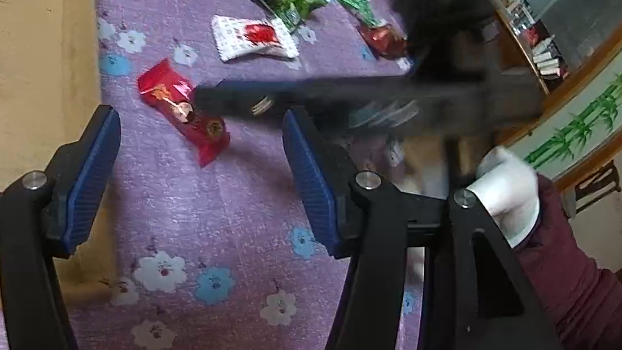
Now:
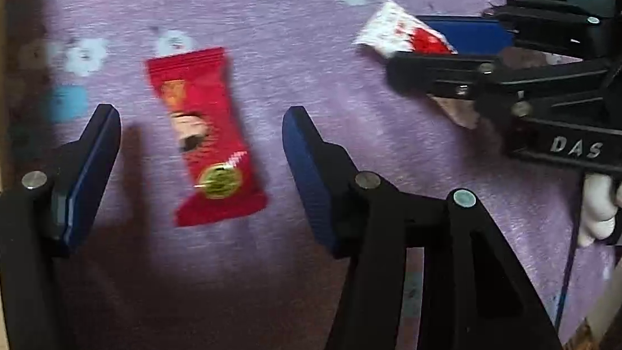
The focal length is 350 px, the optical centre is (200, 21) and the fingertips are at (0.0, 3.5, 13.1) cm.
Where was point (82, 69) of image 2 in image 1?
[129, 48]
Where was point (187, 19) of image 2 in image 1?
[196, 42]
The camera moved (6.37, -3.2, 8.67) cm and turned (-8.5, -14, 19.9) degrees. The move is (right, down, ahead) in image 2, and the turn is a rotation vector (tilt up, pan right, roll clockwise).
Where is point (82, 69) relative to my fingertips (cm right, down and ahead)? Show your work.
Same point in image 1: (129, 48)
Lens distortion: small
Corrected for the turn = (129, 48) rotated by (8.5, 14, -19.9) degrees = (218, 4)
Parallax in x = 218 - 82 = 136 px
Pixels from centre = 218 - 200 = 18 px
Depth = (focal length * move right - pixels from centre * move ahead) / parallax = (350 * 6.37 - 18 * 8.67) / 136 = (2229.5 - 156.06) / 136 = 2073.44 / 136 = 15.2 cm
Right of the camera: about -5.4 cm
Down from the camera: about 2.2 cm
Offset = (right, down, depth) - fingertips = (-5.4, 2.2, 15.2) - (0.0, 3.5, 13.1) = (-5.4, -1.3, 2.1) cm
Between the fingers? no
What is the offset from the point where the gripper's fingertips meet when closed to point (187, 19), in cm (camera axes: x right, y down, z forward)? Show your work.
Same point in image 1: (196, 42)
Lens distortion: small
Corrected for the turn = (196, 42) rotated by (8.5, 14, -19.9) degrees = (280, -24)
Parallax in x = 280 - 187 = 93 px
Pixels from centre = 280 - 200 = 80 px
Depth = (focal length * move right - pixels from centre * move ahead) / parallax = (350 * 6.37 - 80 * 8.67) / 93 = (2229.5 - 693.6) / 93 = 1535.9 / 93 = 16.5 cm
Right of the camera = (x - centre x) * depth / focal length = (187 - 200) * 16.5 / 350 = -0.6 cm
Down from the camera = (y - centre y) * depth / focal length = (19 - 21) * 16.5 / 350 = -0.1 cm
Offset = (right, down, depth) - fingertips = (-0.6, -0.1, 16.5) - (0.0, 3.5, 13.1) = (-0.6, -3.6, 3.4) cm
Between the fingers? no
